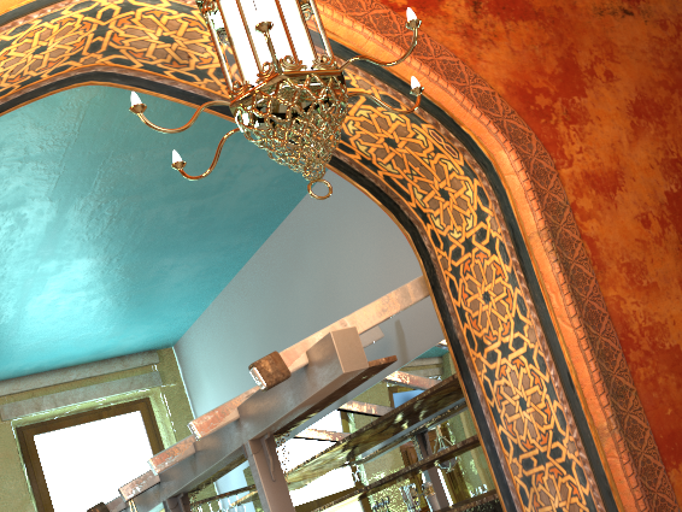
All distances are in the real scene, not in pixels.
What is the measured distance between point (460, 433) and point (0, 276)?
4061 millimetres

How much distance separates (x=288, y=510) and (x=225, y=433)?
2.65ft

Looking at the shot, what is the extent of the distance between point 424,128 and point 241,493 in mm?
6878

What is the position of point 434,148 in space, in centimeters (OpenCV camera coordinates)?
(53, -63, 612)

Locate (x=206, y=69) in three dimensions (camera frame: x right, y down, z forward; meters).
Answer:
(-0.76, -1.04, 6.14)

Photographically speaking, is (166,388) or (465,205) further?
(166,388)

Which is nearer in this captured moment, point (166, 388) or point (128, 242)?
point (128, 242)

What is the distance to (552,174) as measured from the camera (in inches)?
233

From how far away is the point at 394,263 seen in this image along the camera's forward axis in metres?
8.15

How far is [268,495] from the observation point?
718 centimetres

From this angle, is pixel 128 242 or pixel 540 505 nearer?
pixel 540 505

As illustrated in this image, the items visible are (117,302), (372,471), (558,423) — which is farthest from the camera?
(117,302)

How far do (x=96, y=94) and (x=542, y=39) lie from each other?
2688 mm

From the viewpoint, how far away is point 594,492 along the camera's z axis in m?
5.48

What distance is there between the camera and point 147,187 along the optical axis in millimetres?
8100

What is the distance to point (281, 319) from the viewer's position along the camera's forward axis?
1014 cm

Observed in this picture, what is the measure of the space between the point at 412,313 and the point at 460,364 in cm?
158

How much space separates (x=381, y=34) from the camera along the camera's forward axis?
571 cm

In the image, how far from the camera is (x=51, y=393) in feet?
40.0

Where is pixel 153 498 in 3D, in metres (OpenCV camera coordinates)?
(-1.65, 2.19, 9.45)

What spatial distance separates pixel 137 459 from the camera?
12.4m

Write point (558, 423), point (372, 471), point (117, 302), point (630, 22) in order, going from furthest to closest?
point (117, 302)
point (372, 471)
point (630, 22)
point (558, 423)

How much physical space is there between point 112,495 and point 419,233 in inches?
273
